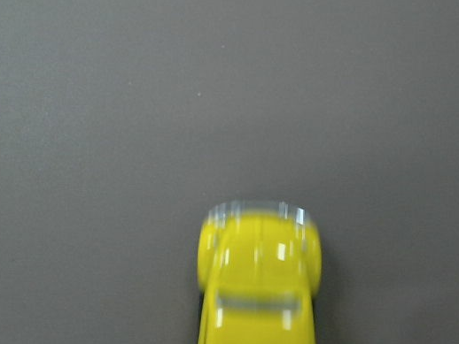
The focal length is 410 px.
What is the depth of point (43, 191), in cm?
19.6
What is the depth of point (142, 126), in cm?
20.2
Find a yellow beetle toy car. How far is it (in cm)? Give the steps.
Position in the image: (260, 254)
Opposite edges: (203, 297), (311, 301)
Span in pixels = sqrt((311 - 203)^2 + (301 - 297)^2) = 108 px
Real span ≈ 3.7 cm
Distance = focal length * real span / span in pixels = 410 * 3.7 / 108 = 14.0 cm
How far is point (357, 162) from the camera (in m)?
0.191
